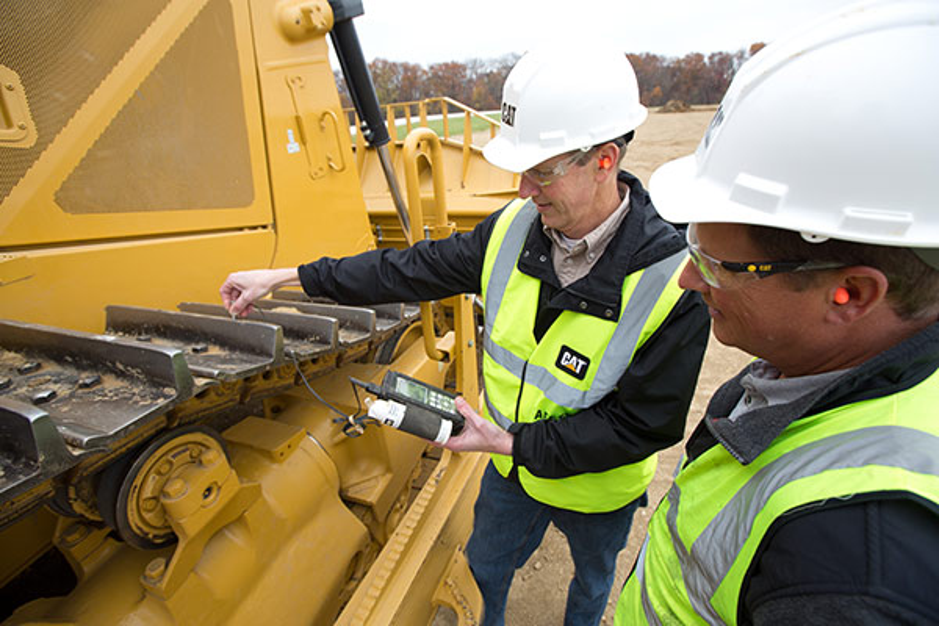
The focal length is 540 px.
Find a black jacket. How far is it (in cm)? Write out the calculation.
Location: (600, 291)
Edges: (318, 260), (690, 392)
Apparent size = √((690 - 318)² + (392 - 260)²) = 395 px
True size ≈ 62.3 cm
Depth = focal length · true size / apparent size = 540 · 62.3 / 395 = 85.2 cm
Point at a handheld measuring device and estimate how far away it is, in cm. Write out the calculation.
Location: (413, 407)
Edges: (349, 379), (462, 426)
Apparent size = √((462 - 349)² + (426 - 379)²) = 122 px
True size ≈ 19.9 cm
Depth = focal length · true size / apparent size = 540 · 19.9 / 122 = 88.1 cm
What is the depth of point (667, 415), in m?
0.823
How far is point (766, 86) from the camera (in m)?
0.524
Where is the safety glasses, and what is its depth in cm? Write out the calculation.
Location: (744, 268)
Edges: (692, 262), (844, 266)
Apparent size = √((844 - 692)² + (266 - 262)²) = 152 px
True size ≈ 15.9 cm
Depth = focal length · true size / apparent size = 540 · 15.9 / 152 = 56.5 cm
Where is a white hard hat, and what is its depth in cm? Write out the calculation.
Location: (564, 105)
Edges: (482, 151), (633, 71)
Apparent size = √((633 - 482)² + (151 - 71)²) = 171 px
True size ≈ 26.7 cm
Depth = focal length · true size / apparent size = 540 · 26.7 / 171 = 84.3 cm
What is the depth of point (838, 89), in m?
0.485
